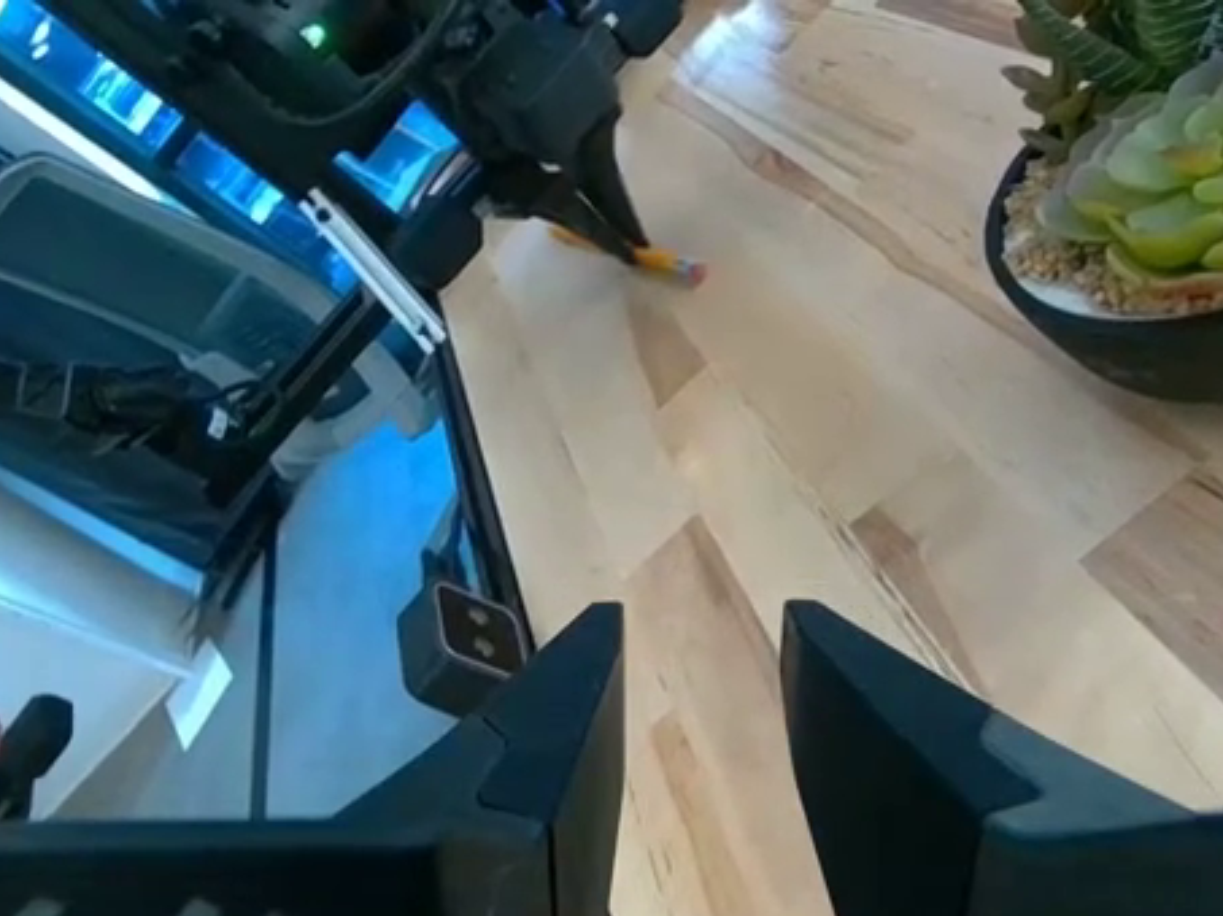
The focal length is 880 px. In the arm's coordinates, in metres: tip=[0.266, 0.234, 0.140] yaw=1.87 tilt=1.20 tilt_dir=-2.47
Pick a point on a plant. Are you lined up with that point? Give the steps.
Plant: at (1221, 179)
Where the gripper would land if it went straight down: (1137, 892)
Offset right in the image ≈ 0.081 m
Offset up in the image ≈ 0.108 m
Image right, in the arm's axes = (cos(yaw), sin(yaw)) = (cos(1.87), sin(1.87)) = (-0.295, 0.956)
Image up, in the arm's axes = (-sin(yaw), cos(yaw)) = (-0.956, -0.295)
Move = offset right × image right + offset up × image up = 0.081 × (-0.295, 0.956) + 0.108 × (-0.956, -0.295) = (-0.127, 0.046) m
New position = tip + move = (0.266, 0.234) + (-0.127, 0.046) = (0.139, 0.280) m
Length of the move = √((-0.127)² + 0.046²) = 0.135 m
Lined up (within 0.02 m)? 0.135 ≥ 0.02, so no
